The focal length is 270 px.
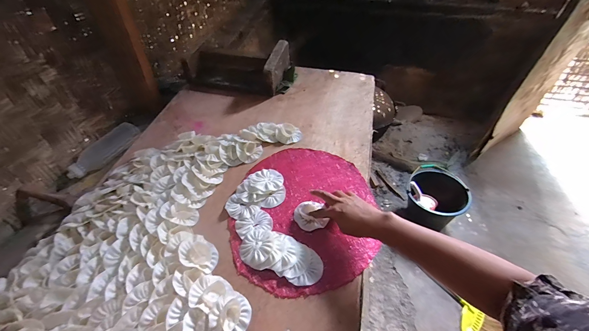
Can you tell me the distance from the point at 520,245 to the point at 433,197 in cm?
60.2

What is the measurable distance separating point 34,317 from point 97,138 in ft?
1.854

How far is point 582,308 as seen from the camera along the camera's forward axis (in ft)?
0.780

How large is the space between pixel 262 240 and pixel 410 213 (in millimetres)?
1427

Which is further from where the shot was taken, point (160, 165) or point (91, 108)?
point (91, 108)

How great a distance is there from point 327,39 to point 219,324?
1.982m

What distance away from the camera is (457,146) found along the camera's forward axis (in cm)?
208.4

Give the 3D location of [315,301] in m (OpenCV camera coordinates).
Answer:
(0.038, 0.242, 0.484)

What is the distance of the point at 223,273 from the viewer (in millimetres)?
525

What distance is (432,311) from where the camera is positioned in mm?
1324

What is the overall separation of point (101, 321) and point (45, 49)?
65.2 centimetres

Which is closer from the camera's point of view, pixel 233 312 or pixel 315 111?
pixel 233 312

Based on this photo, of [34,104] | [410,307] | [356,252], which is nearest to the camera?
[356,252]

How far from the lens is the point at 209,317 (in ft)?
1.445

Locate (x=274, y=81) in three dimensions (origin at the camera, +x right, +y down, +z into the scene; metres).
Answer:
(-0.063, -0.267, 0.866)

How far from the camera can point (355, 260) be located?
1.761 feet

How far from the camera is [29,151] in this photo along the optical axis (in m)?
0.671

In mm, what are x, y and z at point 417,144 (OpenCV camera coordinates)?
(933, -161, 2065)

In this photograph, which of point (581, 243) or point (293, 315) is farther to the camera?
point (581, 243)

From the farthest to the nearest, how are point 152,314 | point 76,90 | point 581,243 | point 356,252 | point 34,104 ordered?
point 581,243 > point 76,90 > point 34,104 > point 356,252 > point 152,314

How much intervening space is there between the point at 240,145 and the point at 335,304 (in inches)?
17.34

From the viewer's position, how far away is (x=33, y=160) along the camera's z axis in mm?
684

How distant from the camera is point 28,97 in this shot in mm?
652
